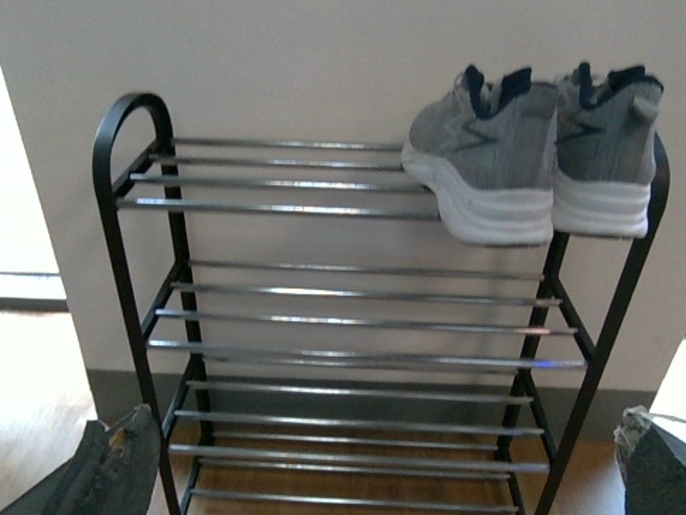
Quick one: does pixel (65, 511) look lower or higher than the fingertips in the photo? lower
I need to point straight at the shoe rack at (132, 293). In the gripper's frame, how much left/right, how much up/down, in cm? left: 16.8 centimetres, down: 14.7 centimetres
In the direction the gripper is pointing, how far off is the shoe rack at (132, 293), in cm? 32.0 centimetres
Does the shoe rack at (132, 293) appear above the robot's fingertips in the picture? yes
